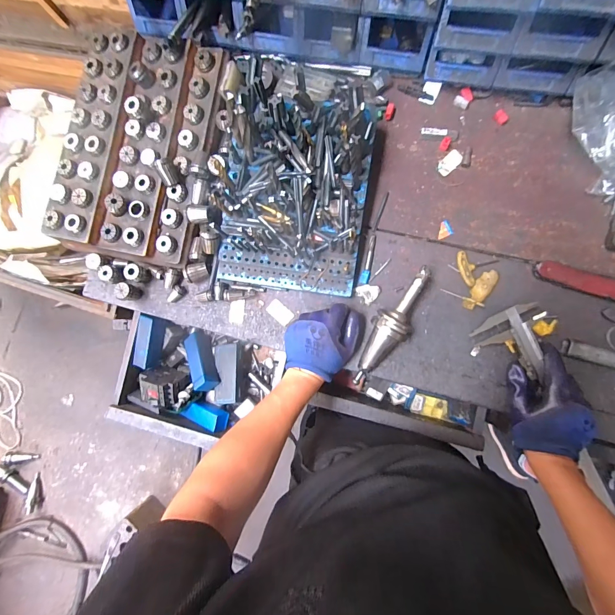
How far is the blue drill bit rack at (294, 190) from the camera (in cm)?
50.4
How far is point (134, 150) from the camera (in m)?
0.54
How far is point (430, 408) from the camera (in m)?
0.62
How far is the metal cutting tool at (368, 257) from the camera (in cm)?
55.7
